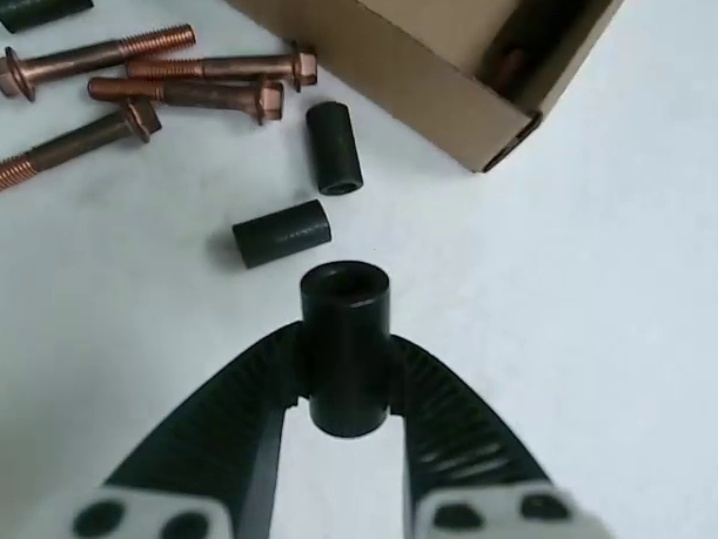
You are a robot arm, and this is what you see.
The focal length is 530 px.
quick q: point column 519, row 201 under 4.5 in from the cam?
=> nope
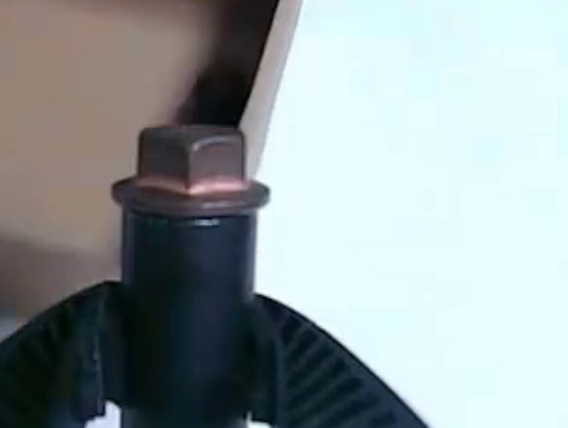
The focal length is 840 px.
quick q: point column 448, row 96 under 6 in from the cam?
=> nope
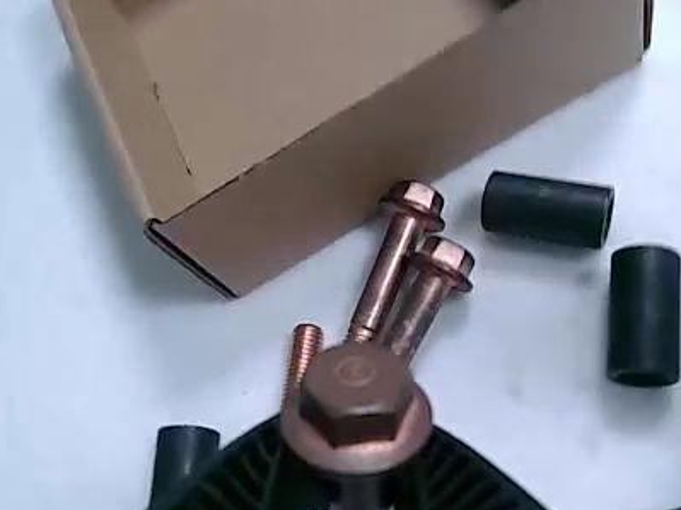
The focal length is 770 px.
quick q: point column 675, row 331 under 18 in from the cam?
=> yep
